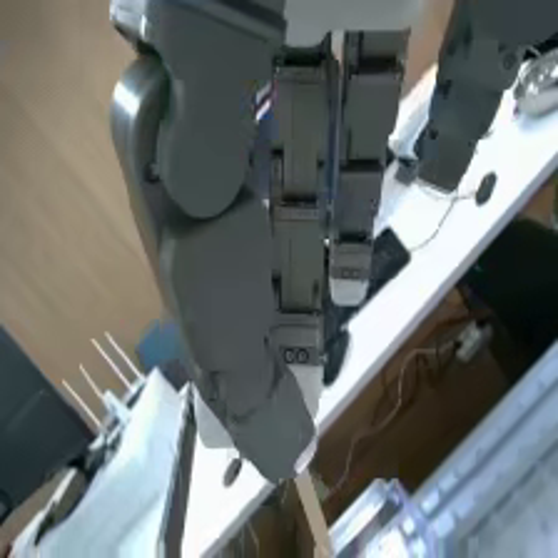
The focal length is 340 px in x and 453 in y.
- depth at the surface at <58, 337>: 2.68 m.
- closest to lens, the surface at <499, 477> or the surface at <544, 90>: The surface at <499, 477>.
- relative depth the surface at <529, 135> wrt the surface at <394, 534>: 0.37 m.
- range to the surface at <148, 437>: 0.99 m.
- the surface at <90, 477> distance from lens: 1.00 m.
